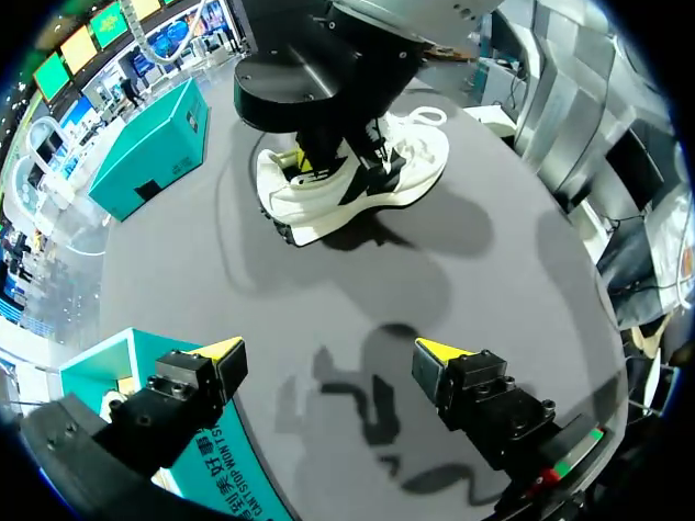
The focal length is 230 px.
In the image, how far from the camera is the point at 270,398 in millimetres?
226

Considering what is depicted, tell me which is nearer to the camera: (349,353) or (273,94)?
(273,94)

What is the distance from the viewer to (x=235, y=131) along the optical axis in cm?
45.1

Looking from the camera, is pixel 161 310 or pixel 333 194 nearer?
pixel 333 194

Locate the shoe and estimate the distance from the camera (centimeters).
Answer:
[371, 183], 26.4 centimeters

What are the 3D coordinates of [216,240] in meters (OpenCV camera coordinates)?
(-0.204, -0.031, 0.322)

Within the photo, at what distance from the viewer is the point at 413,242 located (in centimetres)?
29.1

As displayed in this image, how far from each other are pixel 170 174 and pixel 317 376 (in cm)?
50.7

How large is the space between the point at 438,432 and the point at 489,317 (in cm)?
15.0

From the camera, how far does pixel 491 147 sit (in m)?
0.36

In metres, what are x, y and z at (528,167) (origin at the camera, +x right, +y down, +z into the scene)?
(0.367, -0.185, 0.332)

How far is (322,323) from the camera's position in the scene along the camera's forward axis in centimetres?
26.1

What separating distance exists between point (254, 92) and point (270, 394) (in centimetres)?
28.5

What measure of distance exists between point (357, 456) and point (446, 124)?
57.3cm

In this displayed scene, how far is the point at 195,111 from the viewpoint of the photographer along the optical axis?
42.2cm

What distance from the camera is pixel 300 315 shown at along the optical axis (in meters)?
0.27

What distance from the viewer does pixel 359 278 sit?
0.914 ft

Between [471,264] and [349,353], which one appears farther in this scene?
[471,264]
